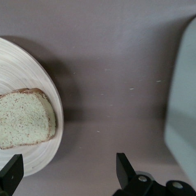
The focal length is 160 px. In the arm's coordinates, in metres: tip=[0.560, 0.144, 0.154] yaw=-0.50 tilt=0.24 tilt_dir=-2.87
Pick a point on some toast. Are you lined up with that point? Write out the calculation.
Toast: at (20, 118)
Going straight down, the gripper lands at: (87, 105)
Offset right in the picture ≈ -0.129 m
Offset up in the picture ≈ -0.019 m
Picture right, in the arm's axes = (cos(yaw), sin(yaw)) = (cos(-0.50), sin(-0.50)) = (0.878, -0.479)
Picture up, in the arm's axes = (-sin(yaw), cos(yaw)) = (0.479, 0.878)
Move = offset right × picture right + offset up × picture up = -0.129 × (0.878, -0.479) + (-0.019) × (0.479, 0.878) = (-0.122, 0.045) m
Target = tip + move = (0.560, 0.144) + (-0.122, 0.045) = (0.438, 0.189) m
Distance to move = √((-0.122)² + 0.045²) = 0.130 m
Lined up (within 0.02 m)? 0.130 ≥ 0.02, so no
